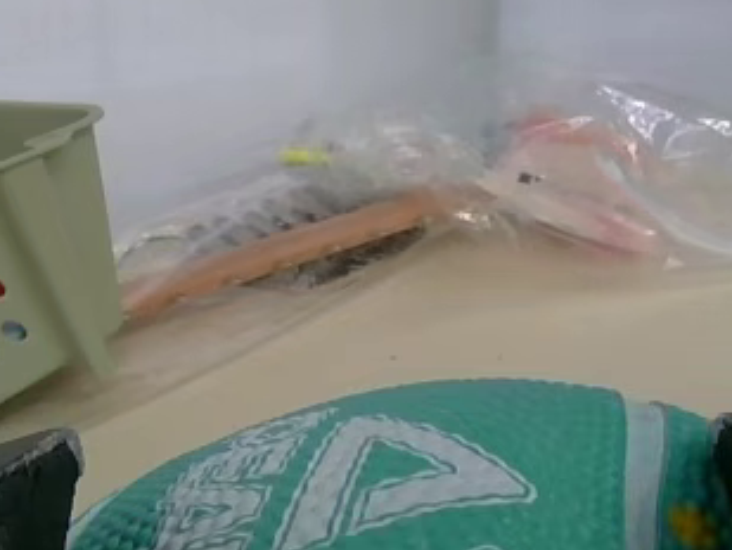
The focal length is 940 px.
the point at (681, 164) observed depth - 63 cm
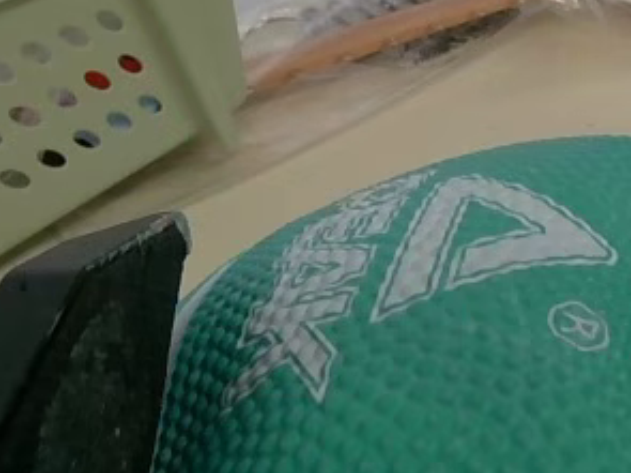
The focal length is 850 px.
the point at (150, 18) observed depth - 38 cm
